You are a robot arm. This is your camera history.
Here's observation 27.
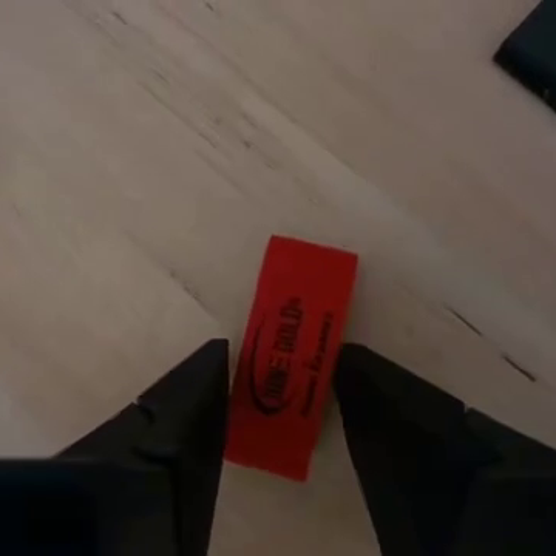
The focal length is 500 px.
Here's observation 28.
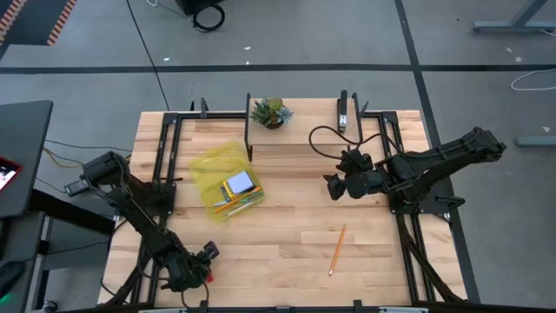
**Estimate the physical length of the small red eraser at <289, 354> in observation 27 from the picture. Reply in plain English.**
Roughly 4.6 centimetres.

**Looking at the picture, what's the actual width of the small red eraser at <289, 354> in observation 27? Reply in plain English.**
Just about 1.9 centimetres.

